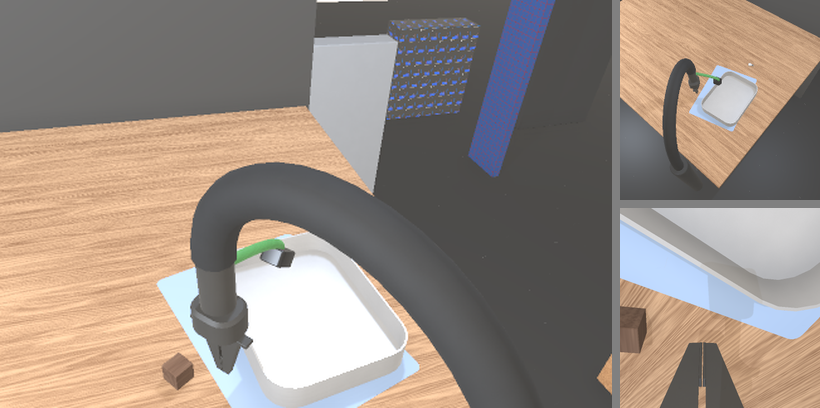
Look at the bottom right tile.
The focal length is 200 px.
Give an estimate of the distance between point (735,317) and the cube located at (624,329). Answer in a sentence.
The segment joining point (735,317) and the cube located at (624,329) has a length of 4.0 inches.
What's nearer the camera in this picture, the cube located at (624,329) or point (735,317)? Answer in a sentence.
The nearer to the camera, of the cube located at (624,329) and point (735,317), is the cube located at (624,329).
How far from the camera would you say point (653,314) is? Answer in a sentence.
Judging by eye, point (653,314) is 7.6 inches from the camera.
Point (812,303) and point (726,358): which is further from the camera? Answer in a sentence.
Comparing point (812,303) with point (726,358), the object at greater depth is point (726,358).
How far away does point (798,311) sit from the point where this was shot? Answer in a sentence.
In this image, the depth of point (798,311) is roughly 8.0 inches.
